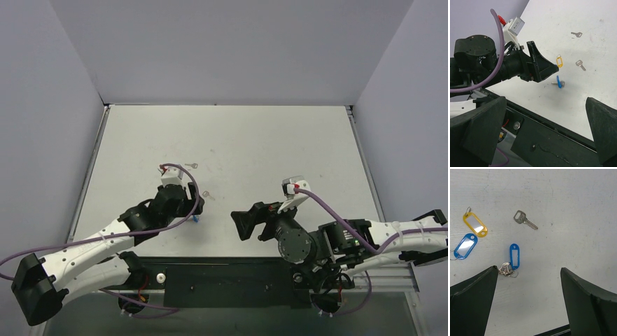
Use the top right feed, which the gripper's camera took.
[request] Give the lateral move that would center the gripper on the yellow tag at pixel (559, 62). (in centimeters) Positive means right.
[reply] 4.8
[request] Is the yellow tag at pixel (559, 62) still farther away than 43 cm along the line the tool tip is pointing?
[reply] no
